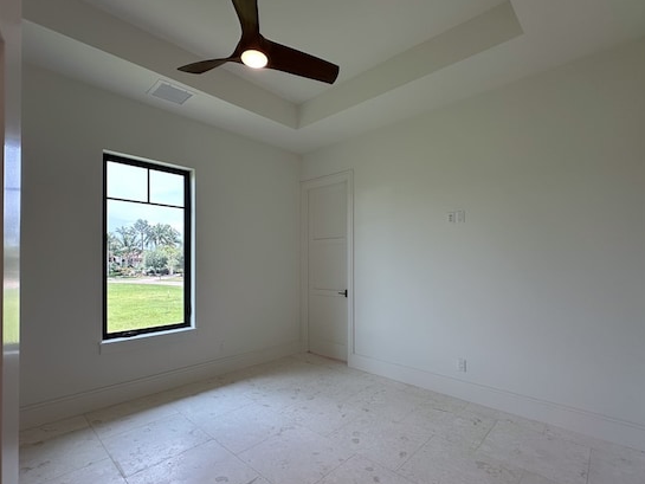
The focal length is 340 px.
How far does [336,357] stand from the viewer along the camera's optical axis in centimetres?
452

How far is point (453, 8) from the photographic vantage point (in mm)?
2505

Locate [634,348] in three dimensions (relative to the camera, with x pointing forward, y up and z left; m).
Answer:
(2.51, -0.77, -2.26)

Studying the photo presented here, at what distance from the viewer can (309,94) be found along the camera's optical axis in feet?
12.3

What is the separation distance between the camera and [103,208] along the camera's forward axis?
10.4ft

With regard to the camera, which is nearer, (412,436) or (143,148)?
(412,436)

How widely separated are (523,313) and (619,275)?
0.73 meters

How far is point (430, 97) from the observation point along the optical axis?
3.28 meters

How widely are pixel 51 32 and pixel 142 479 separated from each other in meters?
3.00

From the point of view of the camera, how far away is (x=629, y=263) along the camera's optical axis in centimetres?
252

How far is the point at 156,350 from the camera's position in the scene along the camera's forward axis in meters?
3.46

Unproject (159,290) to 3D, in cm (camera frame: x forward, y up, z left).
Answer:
(361, -51, 173)

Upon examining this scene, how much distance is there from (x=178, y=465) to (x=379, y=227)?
288cm

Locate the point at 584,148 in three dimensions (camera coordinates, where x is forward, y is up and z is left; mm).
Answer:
(2684, 741, -2062)

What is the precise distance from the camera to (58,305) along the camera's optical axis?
2.85m

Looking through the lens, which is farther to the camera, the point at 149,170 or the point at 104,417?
the point at 149,170

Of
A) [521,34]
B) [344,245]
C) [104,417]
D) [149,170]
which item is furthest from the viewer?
[344,245]

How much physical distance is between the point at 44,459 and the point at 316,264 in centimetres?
329

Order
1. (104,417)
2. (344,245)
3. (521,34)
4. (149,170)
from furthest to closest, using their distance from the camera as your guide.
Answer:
(344,245)
(149,170)
(104,417)
(521,34)

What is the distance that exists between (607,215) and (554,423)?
5.55ft

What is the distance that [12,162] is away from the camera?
63cm

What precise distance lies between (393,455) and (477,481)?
0.53 meters

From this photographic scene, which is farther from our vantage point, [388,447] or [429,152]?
[429,152]
